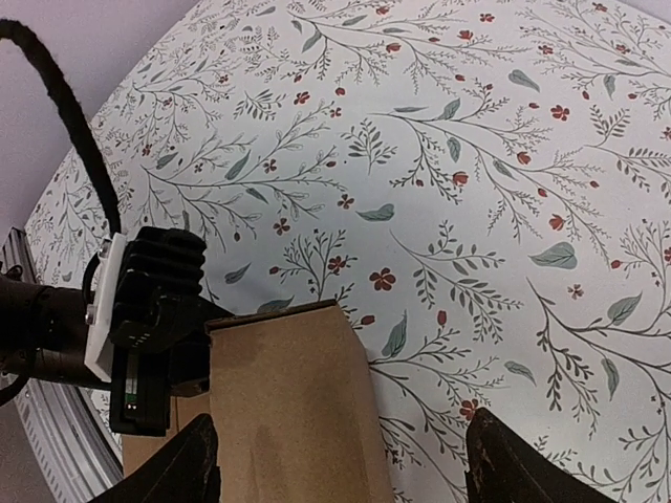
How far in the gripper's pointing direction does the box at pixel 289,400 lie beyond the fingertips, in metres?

0.032 m.

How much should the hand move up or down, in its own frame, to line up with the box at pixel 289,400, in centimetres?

Down 2.2 cm.

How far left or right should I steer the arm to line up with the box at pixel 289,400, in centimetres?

Left 2.0 cm.

